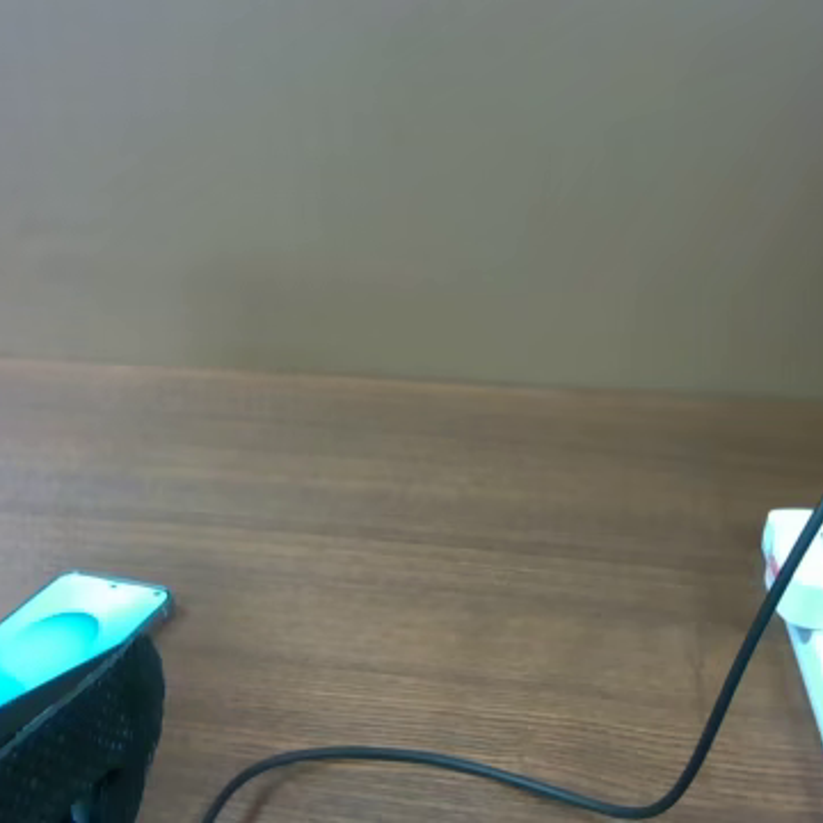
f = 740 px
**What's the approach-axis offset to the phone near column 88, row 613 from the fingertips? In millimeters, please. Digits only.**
214

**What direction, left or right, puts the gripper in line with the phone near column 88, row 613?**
left

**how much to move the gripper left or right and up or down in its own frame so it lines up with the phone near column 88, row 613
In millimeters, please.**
left: 214, then down: 170

